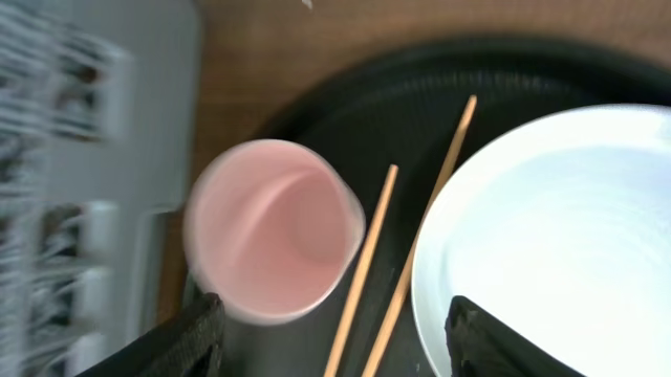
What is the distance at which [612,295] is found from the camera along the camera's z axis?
18.3cm

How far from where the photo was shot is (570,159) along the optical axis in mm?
191

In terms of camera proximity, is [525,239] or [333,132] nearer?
[525,239]

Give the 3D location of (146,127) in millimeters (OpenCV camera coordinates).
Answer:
(-126, -41, 228)

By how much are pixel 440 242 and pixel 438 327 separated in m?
0.05

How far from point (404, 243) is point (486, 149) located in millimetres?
75

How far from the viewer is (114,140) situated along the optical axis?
0.21 m

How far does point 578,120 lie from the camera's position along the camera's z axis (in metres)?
0.18

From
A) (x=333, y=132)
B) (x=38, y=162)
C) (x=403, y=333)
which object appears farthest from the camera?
(x=333, y=132)

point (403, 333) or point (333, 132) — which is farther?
point (333, 132)

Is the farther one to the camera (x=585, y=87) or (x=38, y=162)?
(x=585, y=87)

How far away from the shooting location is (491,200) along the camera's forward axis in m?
0.20

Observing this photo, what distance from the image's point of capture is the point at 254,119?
0.26 m

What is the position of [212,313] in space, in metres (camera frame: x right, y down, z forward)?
(-0.031, 0.032, 0.087)

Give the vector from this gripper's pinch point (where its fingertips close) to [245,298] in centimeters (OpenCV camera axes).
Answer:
(-3.8, 1.4, 5.4)

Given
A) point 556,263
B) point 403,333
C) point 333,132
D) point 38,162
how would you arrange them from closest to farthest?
1. point 38,162
2. point 556,263
3. point 403,333
4. point 333,132

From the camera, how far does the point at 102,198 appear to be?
202 millimetres

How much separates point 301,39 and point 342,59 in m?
0.04

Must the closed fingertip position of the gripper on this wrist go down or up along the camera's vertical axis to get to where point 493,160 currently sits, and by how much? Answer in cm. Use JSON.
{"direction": "up", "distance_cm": 5.0}

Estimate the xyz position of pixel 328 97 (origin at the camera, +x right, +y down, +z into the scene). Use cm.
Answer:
(-0.3, -6.0, 22.8)

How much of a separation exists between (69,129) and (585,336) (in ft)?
1.00

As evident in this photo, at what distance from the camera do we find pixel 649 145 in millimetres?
176

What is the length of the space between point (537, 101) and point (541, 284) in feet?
0.35

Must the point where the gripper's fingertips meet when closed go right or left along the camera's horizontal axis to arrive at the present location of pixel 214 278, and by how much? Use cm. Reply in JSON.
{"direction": "left", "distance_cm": 5.2}

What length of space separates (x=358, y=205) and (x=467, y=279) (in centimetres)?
8.0

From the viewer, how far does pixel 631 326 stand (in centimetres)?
18.0

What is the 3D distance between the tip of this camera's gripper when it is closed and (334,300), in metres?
0.14
